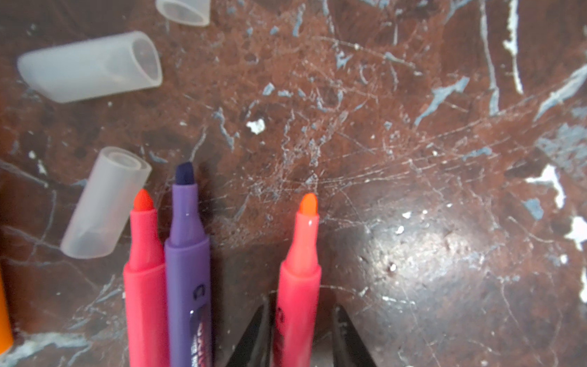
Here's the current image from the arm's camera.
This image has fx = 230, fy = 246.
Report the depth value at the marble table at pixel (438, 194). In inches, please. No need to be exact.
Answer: 3 inches
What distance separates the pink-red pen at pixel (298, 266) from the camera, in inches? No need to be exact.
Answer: 3 inches
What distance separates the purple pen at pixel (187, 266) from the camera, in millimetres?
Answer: 83 millimetres
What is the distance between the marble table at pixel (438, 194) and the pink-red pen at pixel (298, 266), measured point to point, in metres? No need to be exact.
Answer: 0.06 metres
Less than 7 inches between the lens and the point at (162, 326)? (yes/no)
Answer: yes
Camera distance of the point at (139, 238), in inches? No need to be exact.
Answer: 3 inches
